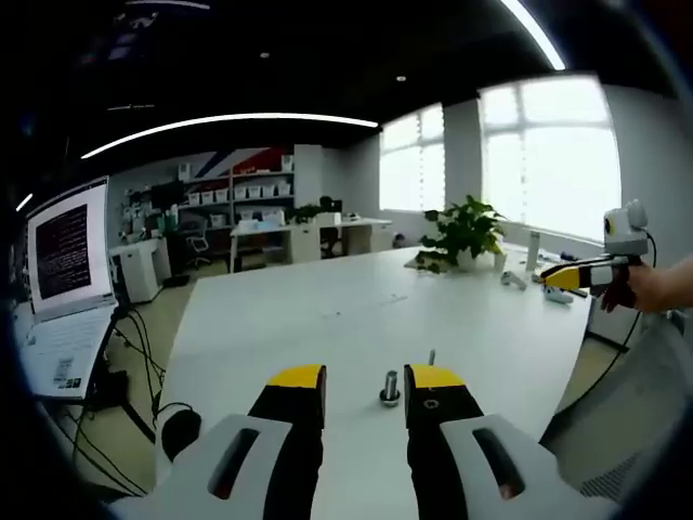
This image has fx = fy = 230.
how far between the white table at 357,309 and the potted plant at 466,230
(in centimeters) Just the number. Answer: 64.7
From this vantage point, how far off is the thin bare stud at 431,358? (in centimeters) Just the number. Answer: 39.4
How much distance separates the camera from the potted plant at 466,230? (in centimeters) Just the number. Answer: 98.2
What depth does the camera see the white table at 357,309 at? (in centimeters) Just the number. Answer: 69.4
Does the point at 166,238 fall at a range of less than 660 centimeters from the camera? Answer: yep
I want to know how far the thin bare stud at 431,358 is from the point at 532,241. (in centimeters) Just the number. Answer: 106.7
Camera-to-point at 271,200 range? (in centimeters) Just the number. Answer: 510.7
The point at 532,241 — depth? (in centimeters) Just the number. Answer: 101.1
